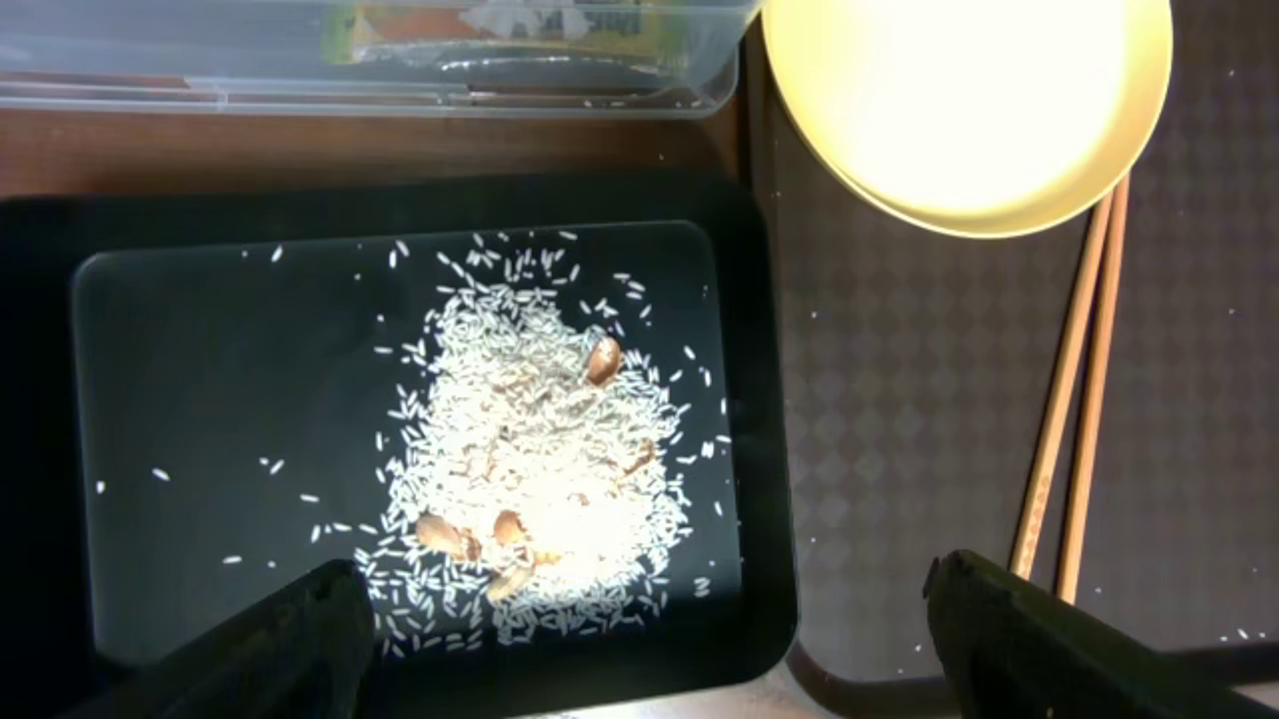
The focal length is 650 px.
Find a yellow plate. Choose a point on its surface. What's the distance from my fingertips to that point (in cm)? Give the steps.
Where the fingertips would meet: at (637, 590), depth: about 9.5 cm
Yellow plate: at (974, 106), depth: about 28.8 cm
Forward = object depth - fingertip depth = 28.8 - 9.5 = 19.3 cm
Right of the fingertips: about 14.8 cm
Down from the fingertips: about -14.7 cm
Total distance = sqrt(forward^2 + right^2 + down^2) = sqrt(19.3^2 + 14.8^2 + (-14.7)^2) = 28.4 cm
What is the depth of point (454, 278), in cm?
25.7
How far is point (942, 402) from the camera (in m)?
0.282
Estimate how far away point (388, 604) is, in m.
0.251
